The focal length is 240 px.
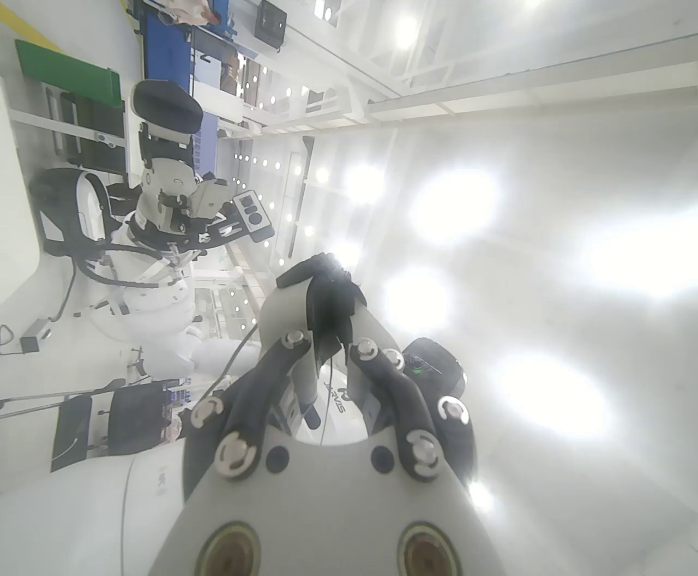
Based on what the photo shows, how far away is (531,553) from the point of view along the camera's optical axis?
2.03 m

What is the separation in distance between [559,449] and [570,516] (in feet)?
1.66

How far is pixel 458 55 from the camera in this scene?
91.81 inches

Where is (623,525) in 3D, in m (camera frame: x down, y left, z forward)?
(1.607, -1.935, 1.636)

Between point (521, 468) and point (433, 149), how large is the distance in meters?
3.31

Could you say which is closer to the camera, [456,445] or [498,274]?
[456,445]

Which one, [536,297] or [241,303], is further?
[241,303]

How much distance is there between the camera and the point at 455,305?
2641mm

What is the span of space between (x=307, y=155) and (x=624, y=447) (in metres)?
5.92

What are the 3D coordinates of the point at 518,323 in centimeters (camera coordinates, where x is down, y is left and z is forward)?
(32.5, -161.3, 214.4)

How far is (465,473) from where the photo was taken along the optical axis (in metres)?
0.07

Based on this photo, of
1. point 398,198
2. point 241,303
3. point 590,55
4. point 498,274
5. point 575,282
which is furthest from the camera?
point 241,303

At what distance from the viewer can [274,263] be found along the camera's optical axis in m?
6.70

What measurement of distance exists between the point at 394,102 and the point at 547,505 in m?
4.01

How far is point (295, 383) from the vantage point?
9.6 centimetres

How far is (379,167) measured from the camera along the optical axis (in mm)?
3477

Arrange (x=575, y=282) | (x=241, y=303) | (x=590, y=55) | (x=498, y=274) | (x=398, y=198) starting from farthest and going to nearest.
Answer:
(x=241, y=303), (x=398, y=198), (x=498, y=274), (x=575, y=282), (x=590, y=55)

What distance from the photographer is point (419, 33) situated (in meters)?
2.68

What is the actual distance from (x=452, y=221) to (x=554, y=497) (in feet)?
8.19

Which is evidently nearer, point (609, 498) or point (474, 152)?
point (609, 498)

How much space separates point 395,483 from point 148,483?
0.40 meters

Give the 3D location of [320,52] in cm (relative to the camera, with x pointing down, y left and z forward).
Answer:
(-229.4, 15.0, 238.7)

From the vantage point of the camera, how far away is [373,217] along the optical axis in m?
3.62
